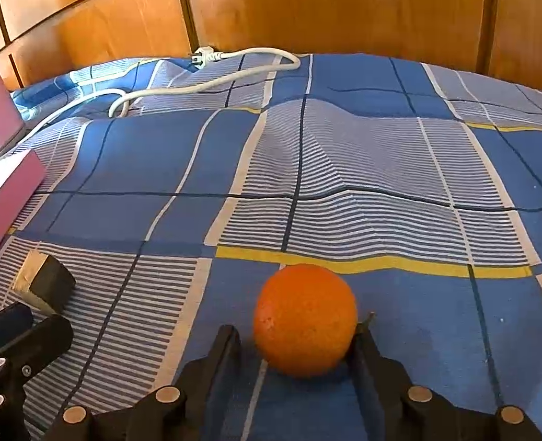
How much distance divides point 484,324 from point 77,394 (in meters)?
0.178

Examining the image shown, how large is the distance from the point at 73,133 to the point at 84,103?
5.72 inches

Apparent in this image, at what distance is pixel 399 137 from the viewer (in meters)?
0.215

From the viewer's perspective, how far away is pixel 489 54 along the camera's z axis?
313 mm

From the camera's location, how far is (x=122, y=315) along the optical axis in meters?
0.136

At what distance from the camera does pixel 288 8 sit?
0.339 metres

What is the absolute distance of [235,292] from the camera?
140 millimetres

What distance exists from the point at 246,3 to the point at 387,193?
0.325 m

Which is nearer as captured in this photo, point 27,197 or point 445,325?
point 445,325

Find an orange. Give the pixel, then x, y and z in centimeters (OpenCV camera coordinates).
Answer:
(306, 319), at (1.1, 3.1, 9.6)

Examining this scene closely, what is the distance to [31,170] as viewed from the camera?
224 millimetres

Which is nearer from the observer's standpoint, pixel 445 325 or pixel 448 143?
pixel 445 325

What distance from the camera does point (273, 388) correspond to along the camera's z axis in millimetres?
105

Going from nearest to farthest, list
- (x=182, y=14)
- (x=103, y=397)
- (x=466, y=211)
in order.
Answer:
(x=103, y=397)
(x=466, y=211)
(x=182, y=14)

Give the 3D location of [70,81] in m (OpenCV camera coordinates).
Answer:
(-0.320, -0.226, 0.405)

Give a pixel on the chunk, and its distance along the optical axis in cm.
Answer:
(43,282), 12.7 cm

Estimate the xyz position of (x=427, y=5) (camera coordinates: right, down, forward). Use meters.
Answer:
(0.185, -0.272, 0.297)

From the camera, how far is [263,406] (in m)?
0.100

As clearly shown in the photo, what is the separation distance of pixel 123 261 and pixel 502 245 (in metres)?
0.204
